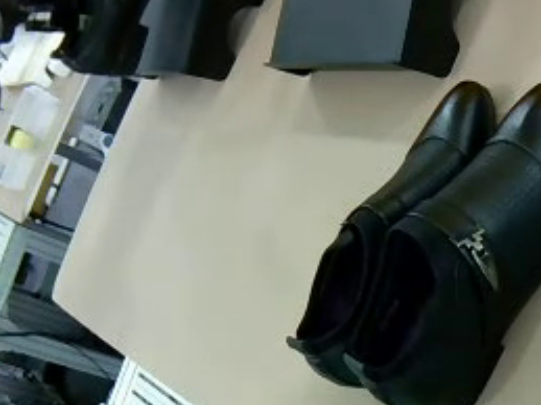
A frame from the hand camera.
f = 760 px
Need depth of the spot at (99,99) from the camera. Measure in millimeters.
2424 millimeters
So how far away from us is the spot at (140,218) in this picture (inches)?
42.1 inches
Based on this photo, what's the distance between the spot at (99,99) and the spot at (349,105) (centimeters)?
177.1 centimeters
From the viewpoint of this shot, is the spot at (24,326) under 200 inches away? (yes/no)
yes
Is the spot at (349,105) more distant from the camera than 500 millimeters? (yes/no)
yes
